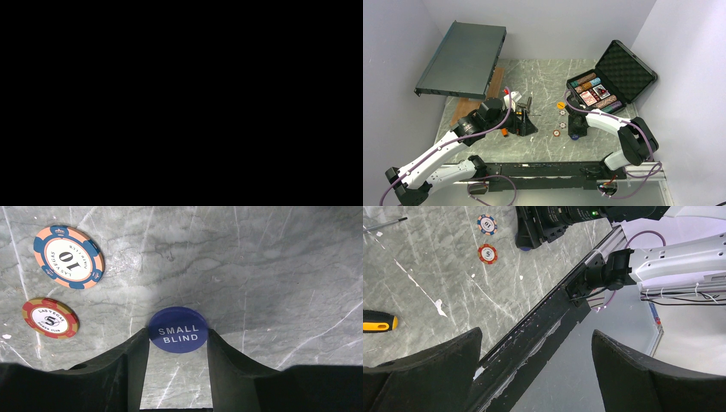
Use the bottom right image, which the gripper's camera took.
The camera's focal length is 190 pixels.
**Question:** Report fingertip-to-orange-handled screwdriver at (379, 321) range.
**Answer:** About 9.3 in.

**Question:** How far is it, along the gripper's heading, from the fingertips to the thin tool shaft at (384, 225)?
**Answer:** About 7.4 in.

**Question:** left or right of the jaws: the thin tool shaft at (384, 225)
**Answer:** Left.

